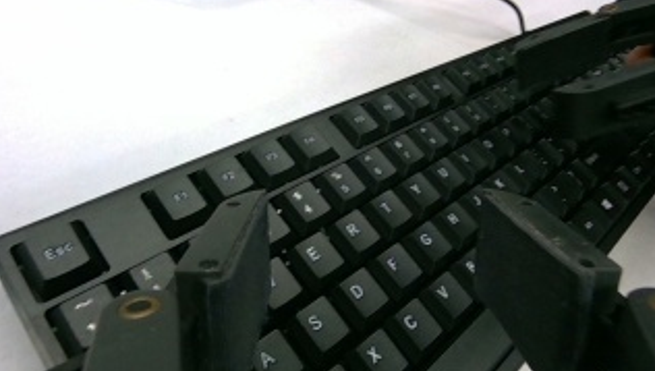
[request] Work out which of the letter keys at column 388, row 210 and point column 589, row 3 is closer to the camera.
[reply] The letter keys at column 388, row 210 is nearer the lens.
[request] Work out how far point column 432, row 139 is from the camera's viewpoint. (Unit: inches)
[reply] I'd estimate 8.0 in.
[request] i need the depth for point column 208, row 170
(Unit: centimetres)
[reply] About 15.8 cm.
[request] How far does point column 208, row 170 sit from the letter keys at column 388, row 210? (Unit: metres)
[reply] Straight line: 0.068 m.
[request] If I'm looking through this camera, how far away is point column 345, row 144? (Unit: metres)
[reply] I'd estimate 0.191 m.
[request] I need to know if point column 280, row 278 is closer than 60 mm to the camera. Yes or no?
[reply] no
